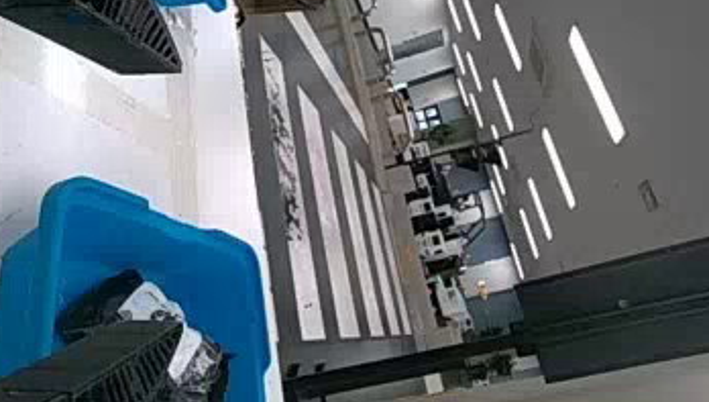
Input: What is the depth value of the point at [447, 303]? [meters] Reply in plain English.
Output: 9.57 m from the camera.
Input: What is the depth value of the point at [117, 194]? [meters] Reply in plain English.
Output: 0.28 m from the camera.
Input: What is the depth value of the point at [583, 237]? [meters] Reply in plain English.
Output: 6.26 m from the camera.
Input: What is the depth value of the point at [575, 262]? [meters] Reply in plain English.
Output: 6.99 m from the camera.
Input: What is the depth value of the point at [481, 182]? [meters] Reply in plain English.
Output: 9.41 m from the camera.
